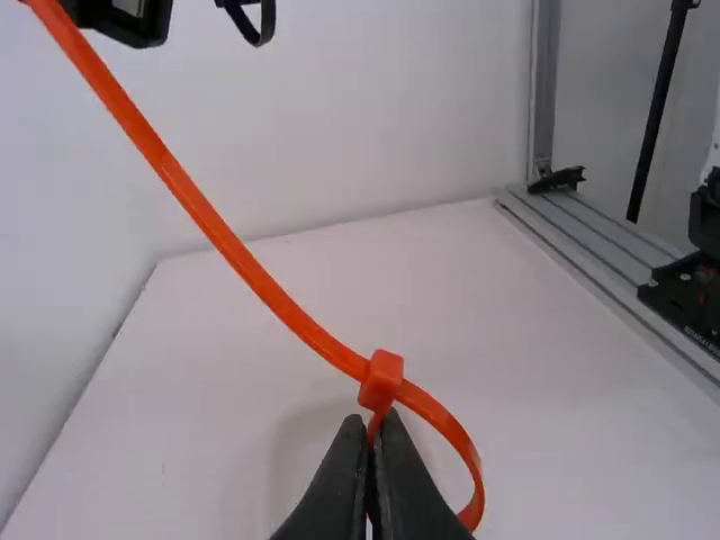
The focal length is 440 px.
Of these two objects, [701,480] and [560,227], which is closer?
[701,480]

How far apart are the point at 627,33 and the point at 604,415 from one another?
73.0cm

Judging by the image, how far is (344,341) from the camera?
56.1 centimetres

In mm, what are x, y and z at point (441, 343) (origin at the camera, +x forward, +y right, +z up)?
(532, 87, -84)

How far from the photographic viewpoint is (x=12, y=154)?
21.65 inches

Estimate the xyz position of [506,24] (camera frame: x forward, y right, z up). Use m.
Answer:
(0.760, 0.240, 0.437)

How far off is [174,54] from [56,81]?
0.182 meters

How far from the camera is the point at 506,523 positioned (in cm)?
33.7

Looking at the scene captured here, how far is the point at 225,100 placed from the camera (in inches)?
29.73

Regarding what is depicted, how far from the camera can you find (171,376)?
0.551m

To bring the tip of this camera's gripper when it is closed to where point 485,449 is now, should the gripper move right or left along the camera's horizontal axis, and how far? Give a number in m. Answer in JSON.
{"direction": "right", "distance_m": 0.104}

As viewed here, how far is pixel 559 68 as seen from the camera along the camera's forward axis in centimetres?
80.1

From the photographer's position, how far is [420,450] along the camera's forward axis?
39.9cm

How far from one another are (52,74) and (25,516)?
61.8 centimetres

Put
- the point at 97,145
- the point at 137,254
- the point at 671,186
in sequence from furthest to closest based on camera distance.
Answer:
the point at 671,186
the point at 137,254
the point at 97,145

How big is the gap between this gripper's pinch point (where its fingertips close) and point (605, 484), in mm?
347

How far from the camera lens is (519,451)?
389mm

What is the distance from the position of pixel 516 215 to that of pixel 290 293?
1.367ft

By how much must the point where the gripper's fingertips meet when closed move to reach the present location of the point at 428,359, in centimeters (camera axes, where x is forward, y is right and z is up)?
(41.6, 6.7, -6.4)

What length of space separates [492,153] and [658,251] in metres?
0.385

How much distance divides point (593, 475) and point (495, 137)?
660 millimetres

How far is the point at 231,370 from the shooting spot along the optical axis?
1.782 feet

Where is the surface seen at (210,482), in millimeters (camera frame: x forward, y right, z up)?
(406, -148, -194)

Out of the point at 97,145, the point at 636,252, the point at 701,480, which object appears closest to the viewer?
the point at 701,480

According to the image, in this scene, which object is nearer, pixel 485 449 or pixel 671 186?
pixel 485 449

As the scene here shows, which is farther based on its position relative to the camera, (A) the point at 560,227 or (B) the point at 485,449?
(A) the point at 560,227

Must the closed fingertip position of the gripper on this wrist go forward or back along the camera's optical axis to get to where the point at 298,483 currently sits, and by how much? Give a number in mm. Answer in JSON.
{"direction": "forward", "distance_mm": 291}
